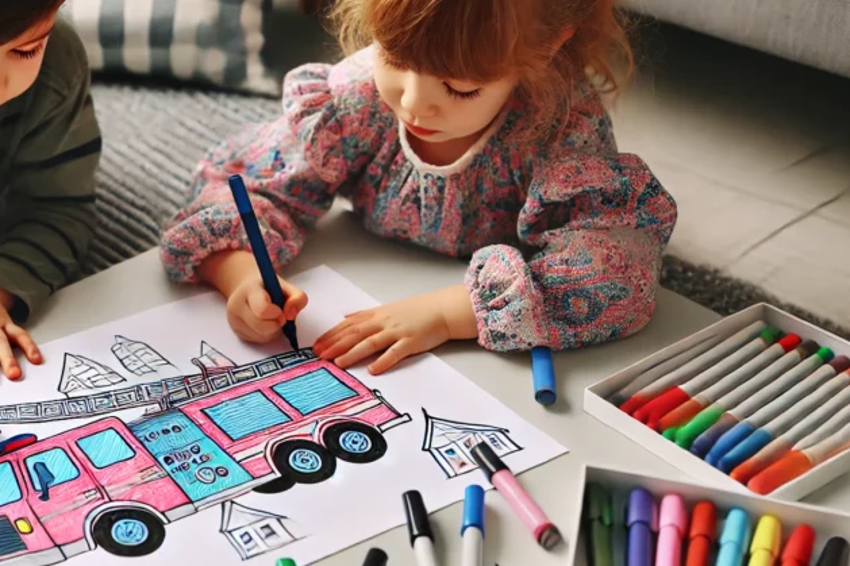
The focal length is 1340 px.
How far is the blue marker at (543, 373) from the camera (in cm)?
85.4
